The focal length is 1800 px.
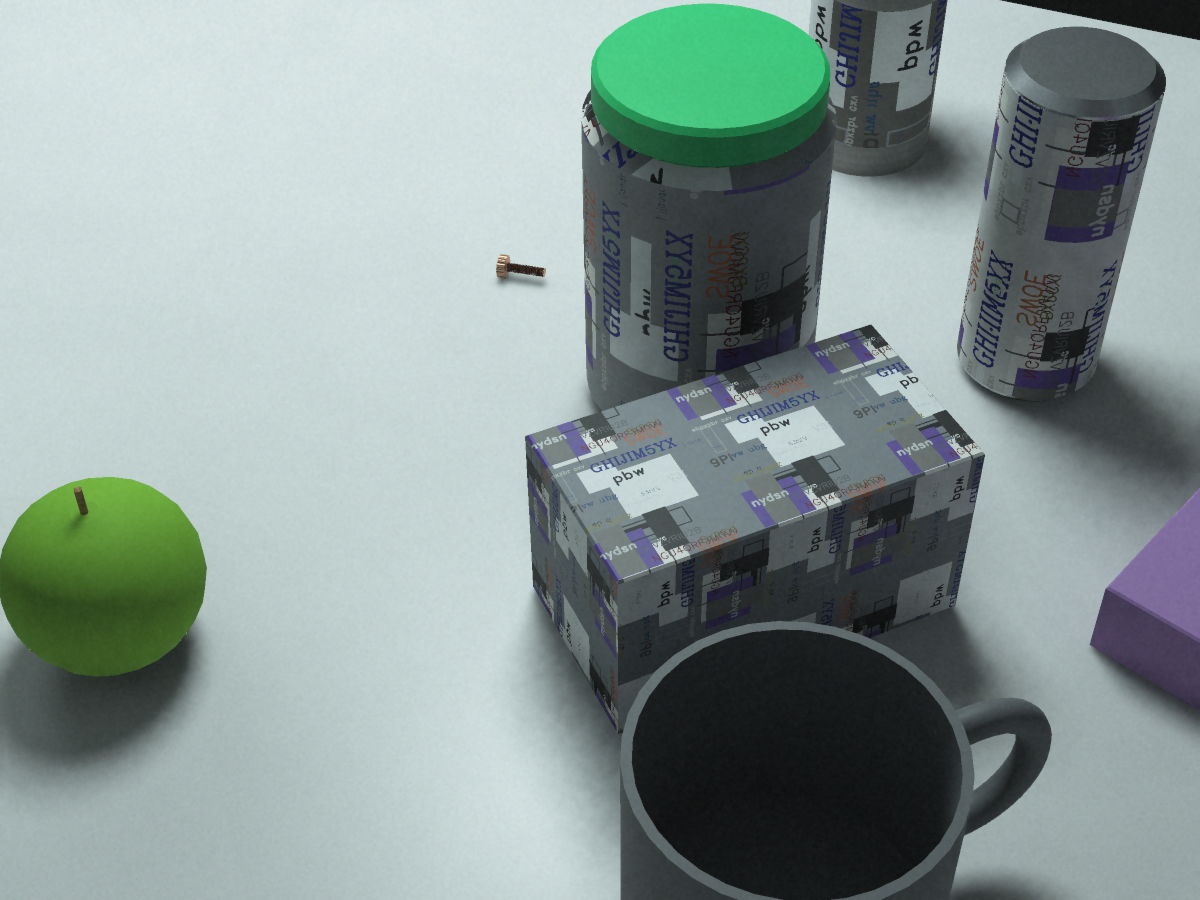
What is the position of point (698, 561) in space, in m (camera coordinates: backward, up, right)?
(-0.529, -0.033, 0.029)

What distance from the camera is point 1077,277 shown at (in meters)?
0.63

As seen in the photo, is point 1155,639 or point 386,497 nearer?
point 1155,639

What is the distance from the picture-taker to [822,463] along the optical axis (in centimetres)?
55.3

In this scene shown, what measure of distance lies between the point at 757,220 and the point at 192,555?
211 millimetres

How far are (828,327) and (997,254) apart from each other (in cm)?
9.0

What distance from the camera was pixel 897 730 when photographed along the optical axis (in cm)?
50.4

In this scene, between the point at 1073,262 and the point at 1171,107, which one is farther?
the point at 1171,107

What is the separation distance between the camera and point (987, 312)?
658mm

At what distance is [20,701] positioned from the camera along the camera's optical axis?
58.2 centimetres

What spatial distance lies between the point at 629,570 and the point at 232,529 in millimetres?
179

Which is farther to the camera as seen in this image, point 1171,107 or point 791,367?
point 1171,107

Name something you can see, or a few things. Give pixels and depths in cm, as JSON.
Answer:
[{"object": "mug", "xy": [807, 771], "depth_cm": 54.1}, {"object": "bolt", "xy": [516, 268], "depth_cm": 72.9}]

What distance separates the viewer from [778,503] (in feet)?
1.77

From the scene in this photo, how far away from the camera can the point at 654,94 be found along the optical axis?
1.889ft

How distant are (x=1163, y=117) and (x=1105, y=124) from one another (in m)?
0.25

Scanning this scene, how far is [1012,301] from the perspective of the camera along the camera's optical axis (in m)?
0.65

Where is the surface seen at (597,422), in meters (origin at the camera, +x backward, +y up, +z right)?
(-0.567, 0.009, -0.001)
